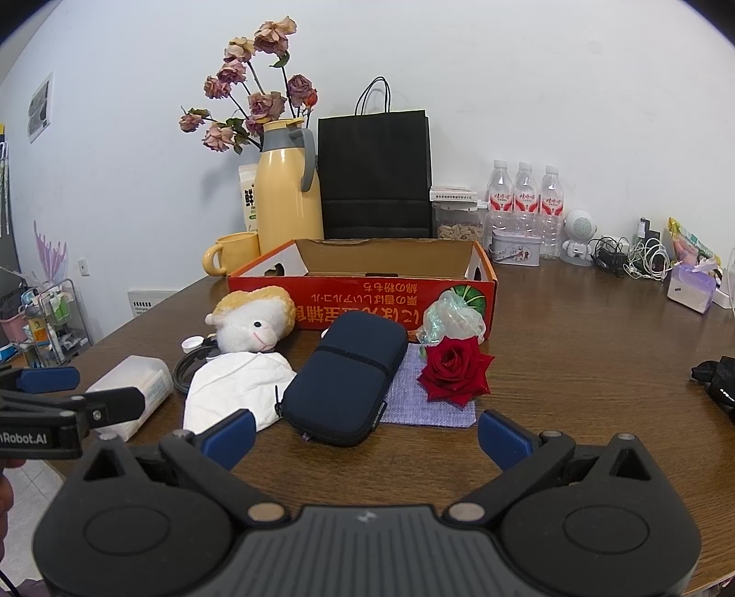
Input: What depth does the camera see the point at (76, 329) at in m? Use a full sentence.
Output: The estimated depth of the point at (76, 329) from the camera is 1.438 metres.
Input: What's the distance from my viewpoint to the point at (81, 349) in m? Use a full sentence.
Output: The point at (81, 349) is at a depth of 1.423 metres.
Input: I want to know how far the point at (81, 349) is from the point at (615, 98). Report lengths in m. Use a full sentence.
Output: Measured point to point, the point at (81, 349) and the point at (615, 98) are 2.508 metres apart.
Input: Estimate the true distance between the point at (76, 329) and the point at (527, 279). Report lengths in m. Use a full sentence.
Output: The point at (76, 329) and the point at (527, 279) are 2.161 metres apart.
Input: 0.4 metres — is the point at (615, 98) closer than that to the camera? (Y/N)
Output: N
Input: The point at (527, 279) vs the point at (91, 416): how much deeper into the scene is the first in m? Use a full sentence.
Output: In this image, the point at (527, 279) is behind the point at (91, 416) by roughly 0.462 metres.
